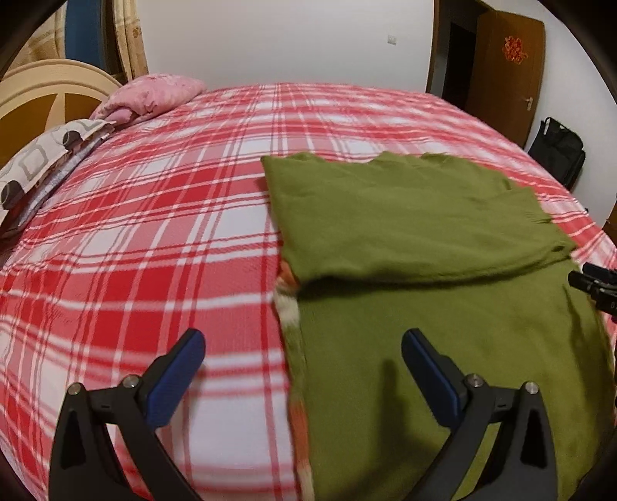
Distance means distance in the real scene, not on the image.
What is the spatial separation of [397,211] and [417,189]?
6.2 cm

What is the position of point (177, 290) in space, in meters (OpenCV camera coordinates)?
(-0.091, 0.021, 0.155)

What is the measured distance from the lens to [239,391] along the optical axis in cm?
11.2

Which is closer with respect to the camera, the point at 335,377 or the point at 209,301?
the point at 335,377

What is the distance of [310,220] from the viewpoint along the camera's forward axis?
17.8 centimetres

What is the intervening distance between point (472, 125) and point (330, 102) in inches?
21.55

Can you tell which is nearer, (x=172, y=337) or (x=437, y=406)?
(x=437, y=406)

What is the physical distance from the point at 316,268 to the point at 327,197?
8.8cm

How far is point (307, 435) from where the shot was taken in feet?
0.303

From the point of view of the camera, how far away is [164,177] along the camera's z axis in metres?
0.275

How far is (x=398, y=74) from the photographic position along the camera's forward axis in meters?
1.518

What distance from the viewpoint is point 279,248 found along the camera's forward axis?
0.598 ft

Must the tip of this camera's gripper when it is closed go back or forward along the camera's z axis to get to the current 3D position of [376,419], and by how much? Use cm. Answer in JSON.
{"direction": "back", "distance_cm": 3.4}

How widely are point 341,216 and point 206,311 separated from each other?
12.4cm

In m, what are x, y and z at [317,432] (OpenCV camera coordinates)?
(0.007, 0.083, 0.093)

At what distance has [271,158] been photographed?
23.6 centimetres

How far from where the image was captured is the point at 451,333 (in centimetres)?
12.8

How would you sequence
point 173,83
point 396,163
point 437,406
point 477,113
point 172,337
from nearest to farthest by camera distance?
point 437,406 < point 172,337 < point 396,163 < point 173,83 < point 477,113

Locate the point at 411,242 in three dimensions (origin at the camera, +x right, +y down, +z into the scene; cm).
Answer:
(8.5, -1.6, 16.9)

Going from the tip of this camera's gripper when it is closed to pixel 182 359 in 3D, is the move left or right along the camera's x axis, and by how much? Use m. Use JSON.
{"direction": "left", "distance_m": 0.052}

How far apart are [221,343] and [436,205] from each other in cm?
23.7

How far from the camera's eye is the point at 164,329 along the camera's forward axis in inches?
5.29

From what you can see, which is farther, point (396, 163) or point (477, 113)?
point (477, 113)

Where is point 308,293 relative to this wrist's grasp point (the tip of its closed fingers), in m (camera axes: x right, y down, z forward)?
(0.005, -0.015, 0.017)

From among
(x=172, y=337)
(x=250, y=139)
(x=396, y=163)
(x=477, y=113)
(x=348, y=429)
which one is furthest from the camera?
(x=477, y=113)

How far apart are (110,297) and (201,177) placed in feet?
0.597

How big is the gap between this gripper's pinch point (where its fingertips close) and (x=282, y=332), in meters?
0.012
